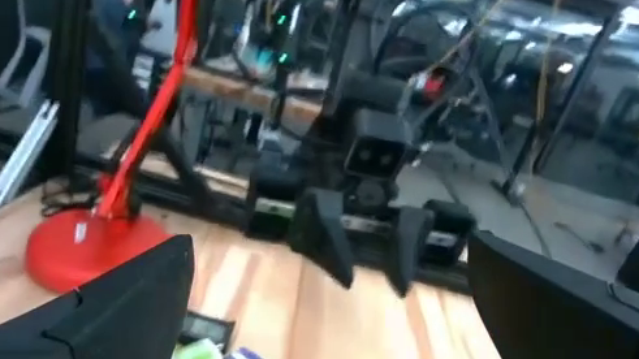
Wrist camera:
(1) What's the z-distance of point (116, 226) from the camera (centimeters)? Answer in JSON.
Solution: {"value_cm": 46.9}
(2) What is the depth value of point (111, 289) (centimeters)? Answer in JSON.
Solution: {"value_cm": 7.3}
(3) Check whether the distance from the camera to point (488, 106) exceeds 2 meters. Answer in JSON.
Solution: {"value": true}
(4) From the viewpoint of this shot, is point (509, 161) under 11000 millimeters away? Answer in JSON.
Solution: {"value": true}
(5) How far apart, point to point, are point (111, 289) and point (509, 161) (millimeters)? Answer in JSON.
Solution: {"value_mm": 4954}
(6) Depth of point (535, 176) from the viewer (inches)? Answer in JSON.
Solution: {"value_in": 181.6}
